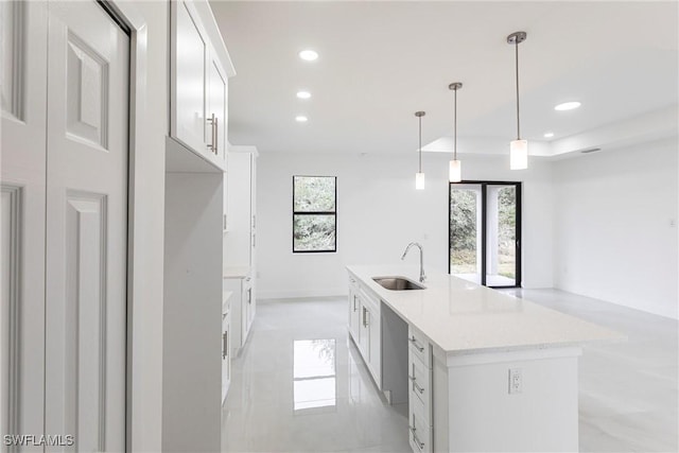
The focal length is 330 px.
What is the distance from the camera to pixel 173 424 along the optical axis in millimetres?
1783

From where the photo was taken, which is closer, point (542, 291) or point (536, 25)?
point (536, 25)

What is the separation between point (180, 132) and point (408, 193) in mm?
5621

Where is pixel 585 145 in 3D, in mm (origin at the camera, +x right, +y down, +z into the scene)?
(3939, -1293, 5355)

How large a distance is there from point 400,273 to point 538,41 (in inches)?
88.5

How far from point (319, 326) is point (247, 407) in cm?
199

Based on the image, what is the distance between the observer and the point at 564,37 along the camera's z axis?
2133mm

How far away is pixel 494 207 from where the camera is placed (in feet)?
22.0

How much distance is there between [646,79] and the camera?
3.24m

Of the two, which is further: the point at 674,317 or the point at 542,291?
the point at 542,291

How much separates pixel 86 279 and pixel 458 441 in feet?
5.30

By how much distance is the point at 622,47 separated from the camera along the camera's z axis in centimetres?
224

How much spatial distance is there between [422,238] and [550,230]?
2689 millimetres

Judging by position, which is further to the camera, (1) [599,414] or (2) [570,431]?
(1) [599,414]

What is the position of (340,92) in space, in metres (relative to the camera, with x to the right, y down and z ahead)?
(0.00, -1.25, 3.12)

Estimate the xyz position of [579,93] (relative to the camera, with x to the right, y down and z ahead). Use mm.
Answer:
(2593, -1431, 3604)

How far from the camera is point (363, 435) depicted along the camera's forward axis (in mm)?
2170

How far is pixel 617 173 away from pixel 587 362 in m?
3.79

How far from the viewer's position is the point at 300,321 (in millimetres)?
4633

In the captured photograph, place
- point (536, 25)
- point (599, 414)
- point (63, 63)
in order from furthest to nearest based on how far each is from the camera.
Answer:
point (599, 414)
point (536, 25)
point (63, 63)

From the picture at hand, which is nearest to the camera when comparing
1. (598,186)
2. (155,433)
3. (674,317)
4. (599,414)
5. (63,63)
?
(63,63)

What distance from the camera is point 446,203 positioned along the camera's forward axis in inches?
255

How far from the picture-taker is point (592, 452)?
1.98 meters
